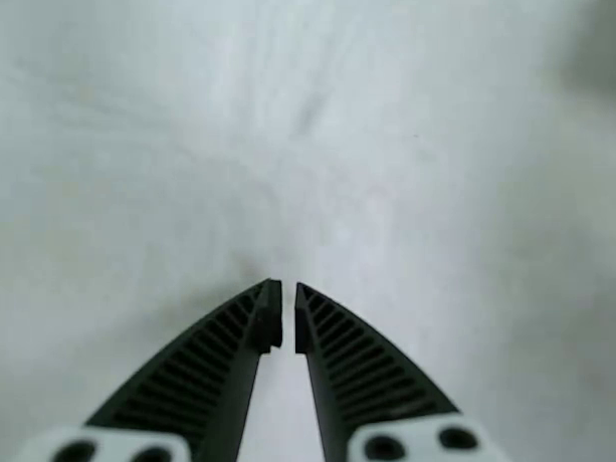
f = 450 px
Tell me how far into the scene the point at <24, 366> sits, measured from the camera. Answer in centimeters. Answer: 13.7 centimeters
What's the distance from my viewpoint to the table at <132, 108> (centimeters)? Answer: 13.8 centimeters
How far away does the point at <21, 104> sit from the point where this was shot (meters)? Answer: 0.138 meters
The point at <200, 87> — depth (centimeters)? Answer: 13.9 centimeters
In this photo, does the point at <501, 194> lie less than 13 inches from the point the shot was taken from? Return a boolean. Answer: true
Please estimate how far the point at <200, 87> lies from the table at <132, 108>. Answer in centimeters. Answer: 2.2 centimeters
